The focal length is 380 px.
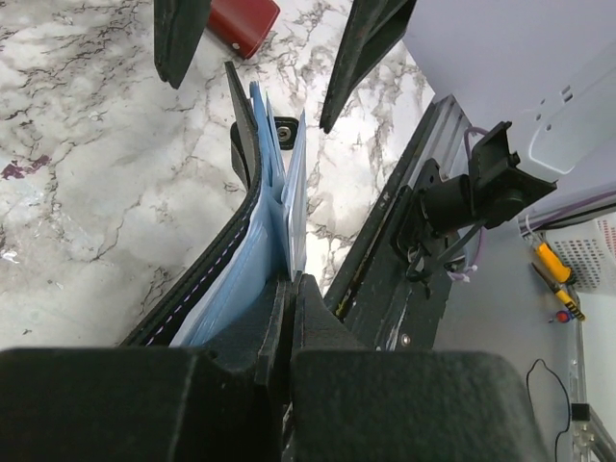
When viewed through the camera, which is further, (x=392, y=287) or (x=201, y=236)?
(x=392, y=287)

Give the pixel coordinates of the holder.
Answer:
[241, 207]

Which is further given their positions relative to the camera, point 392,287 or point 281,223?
point 392,287

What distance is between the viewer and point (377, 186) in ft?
1.450

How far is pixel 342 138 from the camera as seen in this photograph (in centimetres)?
42.1

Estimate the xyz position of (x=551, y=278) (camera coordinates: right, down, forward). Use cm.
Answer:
(48.5, 8.7, 75.4)

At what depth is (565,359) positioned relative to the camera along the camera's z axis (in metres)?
0.696

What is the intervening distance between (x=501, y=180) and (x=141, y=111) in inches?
13.00

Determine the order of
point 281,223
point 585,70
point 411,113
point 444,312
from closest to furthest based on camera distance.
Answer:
point 281,223
point 585,70
point 444,312
point 411,113

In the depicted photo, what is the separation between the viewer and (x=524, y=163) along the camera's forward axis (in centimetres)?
35.3

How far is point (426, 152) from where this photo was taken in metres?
0.557

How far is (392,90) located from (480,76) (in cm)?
20.6

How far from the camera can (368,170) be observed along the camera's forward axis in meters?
0.437

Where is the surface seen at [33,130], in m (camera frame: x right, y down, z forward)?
(-0.159, -0.060, 0.214)

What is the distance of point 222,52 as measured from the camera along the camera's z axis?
33.4 centimetres

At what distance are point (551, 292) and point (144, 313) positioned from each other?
785 millimetres

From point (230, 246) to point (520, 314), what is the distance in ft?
2.108

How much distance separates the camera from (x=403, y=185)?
482mm
